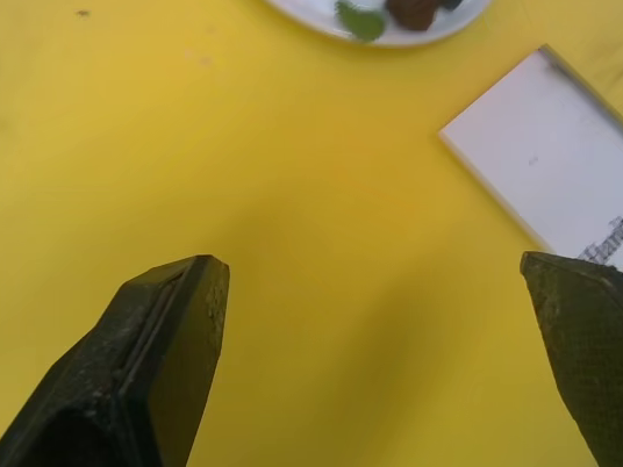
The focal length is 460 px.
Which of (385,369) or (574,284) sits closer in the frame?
(574,284)

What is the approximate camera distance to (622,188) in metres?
0.177

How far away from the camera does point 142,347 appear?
6.5 centimetres

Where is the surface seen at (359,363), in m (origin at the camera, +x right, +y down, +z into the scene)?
(0.014, 0.039, 0.137)

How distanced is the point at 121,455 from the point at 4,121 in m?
0.134

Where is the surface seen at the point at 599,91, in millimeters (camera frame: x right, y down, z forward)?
(125, -62, 193)

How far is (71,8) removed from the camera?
0.165 metres

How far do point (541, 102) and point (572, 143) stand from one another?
0.068 feet

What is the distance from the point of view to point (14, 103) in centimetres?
15.3

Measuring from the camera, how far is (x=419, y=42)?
0.173 meters

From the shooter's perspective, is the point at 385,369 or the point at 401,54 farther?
the point at 401,54

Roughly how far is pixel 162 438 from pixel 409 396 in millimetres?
89

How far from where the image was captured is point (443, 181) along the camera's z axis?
0.558ft

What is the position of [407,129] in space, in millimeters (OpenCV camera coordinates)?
(36, -39, 173)

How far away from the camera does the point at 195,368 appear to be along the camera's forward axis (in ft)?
0.253

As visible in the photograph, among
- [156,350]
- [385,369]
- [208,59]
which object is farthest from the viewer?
[208,59]

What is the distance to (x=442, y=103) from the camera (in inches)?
7.06

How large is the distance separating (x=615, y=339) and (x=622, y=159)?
146mm

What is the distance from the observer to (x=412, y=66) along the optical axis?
0.182m

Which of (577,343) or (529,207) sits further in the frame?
(529,207)

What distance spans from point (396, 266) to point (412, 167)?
0.129 ft

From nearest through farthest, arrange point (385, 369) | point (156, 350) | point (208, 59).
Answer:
point (156, 350), point (385, 369), point (208, 59)
